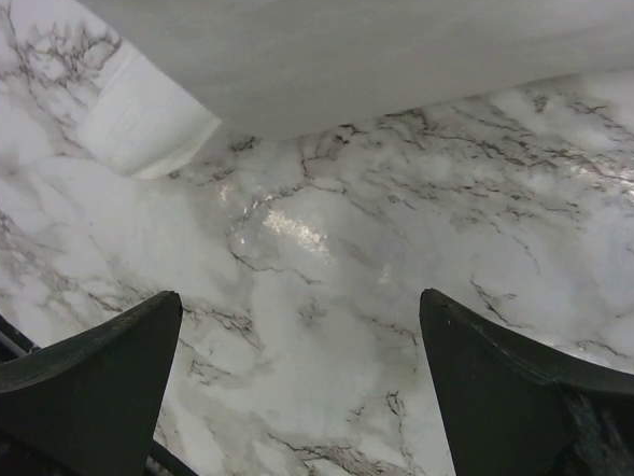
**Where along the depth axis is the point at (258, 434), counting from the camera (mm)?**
about 244 millimeters

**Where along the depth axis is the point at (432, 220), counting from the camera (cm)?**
about 19.0 centimeters

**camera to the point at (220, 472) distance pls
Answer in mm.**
about 259 millimeters

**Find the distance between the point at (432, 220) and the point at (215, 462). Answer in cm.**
about 20.0 centimeters

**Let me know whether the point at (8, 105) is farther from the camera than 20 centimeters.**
yes

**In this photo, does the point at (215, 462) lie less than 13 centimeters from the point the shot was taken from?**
no

